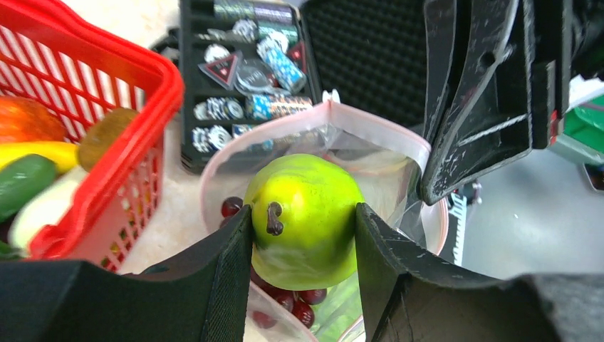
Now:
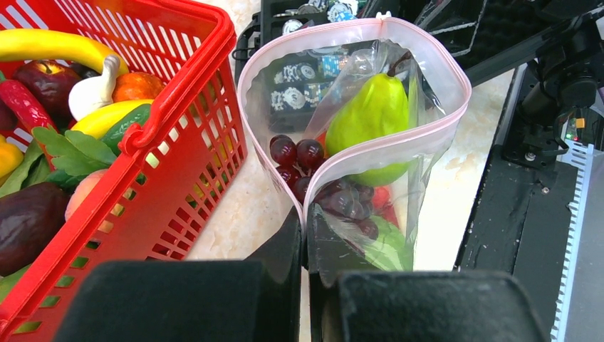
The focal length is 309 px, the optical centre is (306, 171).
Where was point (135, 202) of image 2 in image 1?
hidden
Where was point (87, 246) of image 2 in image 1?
out of view
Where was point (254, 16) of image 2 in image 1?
[170, 31]
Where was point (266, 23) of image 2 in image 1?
[186, 43]
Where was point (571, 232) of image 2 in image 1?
hidden
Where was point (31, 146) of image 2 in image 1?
out of view
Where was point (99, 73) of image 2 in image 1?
out of view
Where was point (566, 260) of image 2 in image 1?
hidden
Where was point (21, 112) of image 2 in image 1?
out of view
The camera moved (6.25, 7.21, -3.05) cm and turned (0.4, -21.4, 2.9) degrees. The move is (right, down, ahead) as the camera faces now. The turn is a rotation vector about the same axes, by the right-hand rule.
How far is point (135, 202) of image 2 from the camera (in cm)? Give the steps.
Match in image 1: hidden, so can't triangulate
Estimated depth ≈ 26.8 cm
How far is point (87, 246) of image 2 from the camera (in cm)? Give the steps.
Match in image 1: out of view, so can't triangulate
Estimated depth ≈ 25.1 cm
